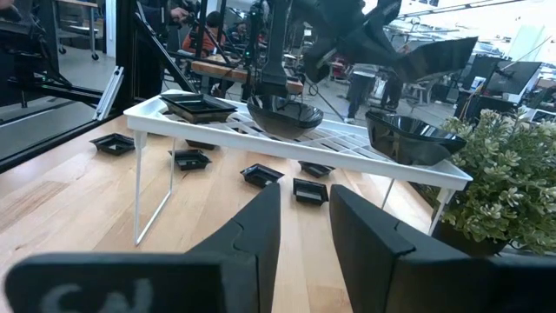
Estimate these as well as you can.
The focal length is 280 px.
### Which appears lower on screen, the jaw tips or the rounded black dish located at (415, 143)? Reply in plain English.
The jaw tips are lower in the camera image.

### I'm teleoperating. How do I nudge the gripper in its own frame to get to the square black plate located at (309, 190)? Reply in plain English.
In the end effector's own frame, reaching the square black plate located at (309, 190) takes a move of 42 mm right, 166 mm down and 335 mm forward.

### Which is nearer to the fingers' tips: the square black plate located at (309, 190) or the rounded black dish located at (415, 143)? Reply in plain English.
Pretty sure it's the rounded black dish.

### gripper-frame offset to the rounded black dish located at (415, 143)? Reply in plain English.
Go 122 mm right, 28 mm down and 165 mm forward.

